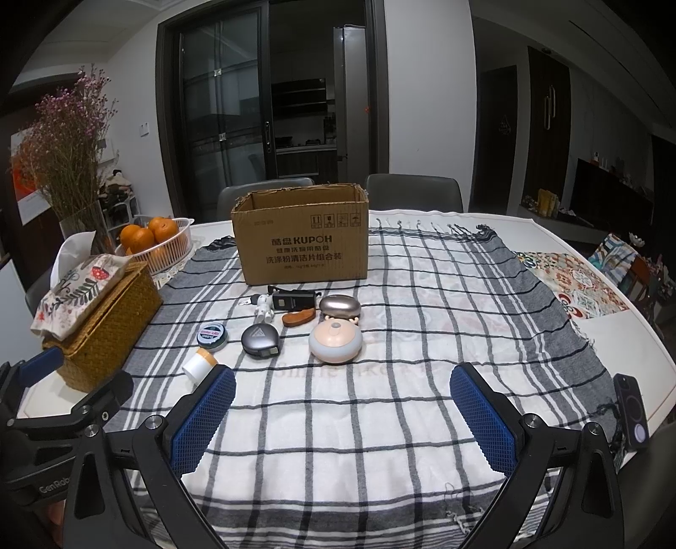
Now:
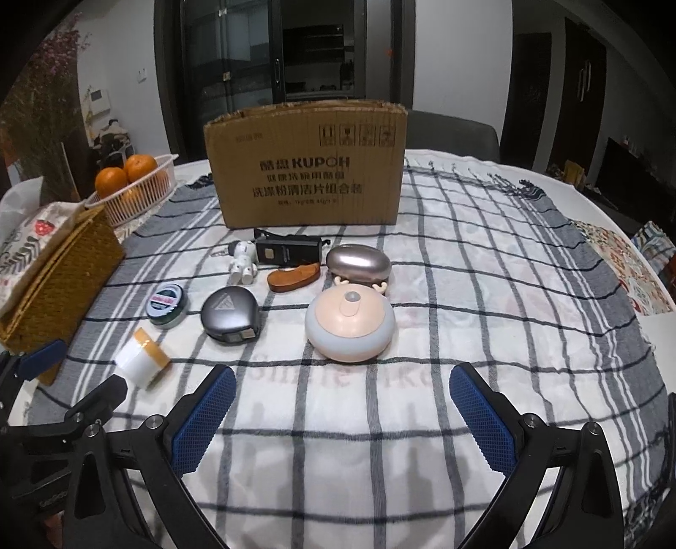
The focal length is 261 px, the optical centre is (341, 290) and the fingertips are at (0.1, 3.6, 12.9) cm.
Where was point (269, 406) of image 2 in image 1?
[289, 390]
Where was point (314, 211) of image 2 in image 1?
[309, 272]
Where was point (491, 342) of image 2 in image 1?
[428, 349]
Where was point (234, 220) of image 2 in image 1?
[252, 279]
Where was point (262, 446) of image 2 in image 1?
[286, 412]
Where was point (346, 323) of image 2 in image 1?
[332, 340]
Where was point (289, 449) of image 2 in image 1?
[303, 412]
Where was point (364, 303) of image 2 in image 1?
[343, 328]
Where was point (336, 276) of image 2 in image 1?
[326, 315]
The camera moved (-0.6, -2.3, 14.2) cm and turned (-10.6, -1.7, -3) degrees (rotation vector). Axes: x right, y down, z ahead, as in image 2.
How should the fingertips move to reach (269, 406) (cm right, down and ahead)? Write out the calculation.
In image 1: (289, 390)
Lens distortion: large, but it mostly cancels out here
Corrected for the turn = (289, 390) rotated by (10.6, 1.7, 3) degrees = (296, 335)
Parallax in y = 335 - 406 = -71 px
Pixels from centre = 335 - 290 = 45 px
Depth = (focal length × move down - pixels from centre × move ahead) / parallax = (261 × (-2.3) - 45 × 14.2) / (-71) = (-600.3 - 639) / (-71) = -1239.3 / (-71) = 17.5 cm
Right of the camera ≈ -5.3 cm
Down from the camera ≈ 8.6 cm
Offset = (right, down, depth) - fingertips = (-5.3, 8.6, 17.5) - (0.1, 3.6, 12.9) = (-5.4, 5.0, 4.6) cm
Between the fingers? no
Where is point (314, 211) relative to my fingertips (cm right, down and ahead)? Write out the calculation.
In image 1: (309, 272)
Lens distortion: too large to triangulate
Depth ≈ 30.7 cm
Right of the camera ≈ -3.2 cm
Down from the camera ≈ -9.7 cm
Offset = (right, down, depth) - fingertips = (-3.2, -9.7, 30.7) - (0.1, 3.6, 12.9) = (-3.3, -13.3, 17.8) cm
Between the fingers? no
